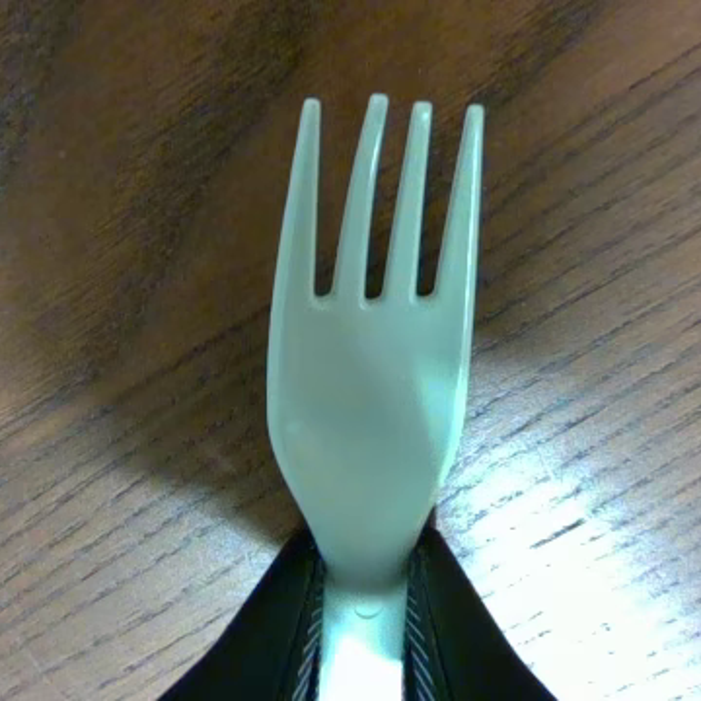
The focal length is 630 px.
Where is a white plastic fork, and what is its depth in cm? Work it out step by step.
Pixel: (368, 357)
Edge pixels: (267, 390), (465, 405)
Size in pixels = √((465 - 267)² + (405 - 390)²) = 199 px
Real size ≈ 2.6 cm
Distance = focal length × real size / size in pixels = 630 × 2.6 / 199 = 8.2 cm
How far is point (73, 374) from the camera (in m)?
0.086
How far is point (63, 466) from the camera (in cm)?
9.2
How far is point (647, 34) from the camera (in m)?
0.069
